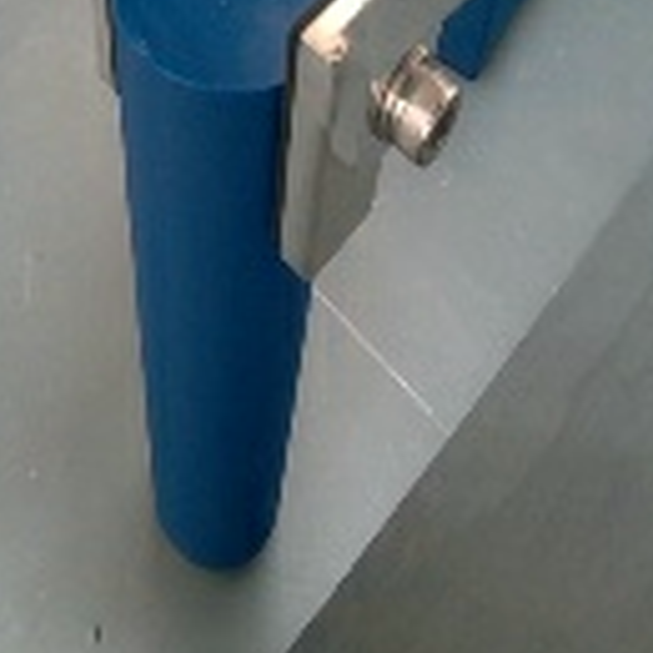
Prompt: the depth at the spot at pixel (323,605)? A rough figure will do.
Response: 9 in

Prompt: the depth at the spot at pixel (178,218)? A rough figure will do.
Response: 5 in

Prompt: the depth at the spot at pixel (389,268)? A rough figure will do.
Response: 12 in

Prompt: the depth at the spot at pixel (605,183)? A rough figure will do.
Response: 13 in

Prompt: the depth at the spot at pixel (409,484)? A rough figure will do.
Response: 10 in

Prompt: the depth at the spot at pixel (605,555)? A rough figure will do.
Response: 7 in

